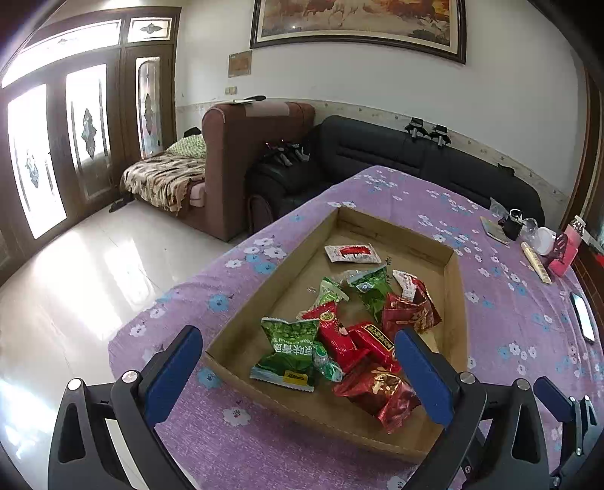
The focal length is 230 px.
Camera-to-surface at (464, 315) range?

Approx. 8.0 in.

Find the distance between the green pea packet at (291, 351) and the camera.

Approx. 6.7 in.

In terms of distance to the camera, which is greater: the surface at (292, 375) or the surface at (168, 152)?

The surface at (168, 152).

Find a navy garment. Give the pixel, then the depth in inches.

I don't see any navy garment in this image.

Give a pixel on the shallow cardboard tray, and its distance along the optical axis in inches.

(455, 302), 9.3 in

